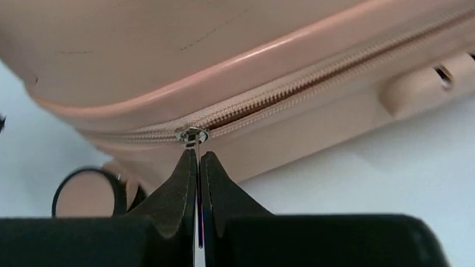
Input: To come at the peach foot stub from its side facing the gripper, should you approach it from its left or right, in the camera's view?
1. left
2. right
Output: 1
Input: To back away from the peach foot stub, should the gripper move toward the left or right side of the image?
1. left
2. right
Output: 1
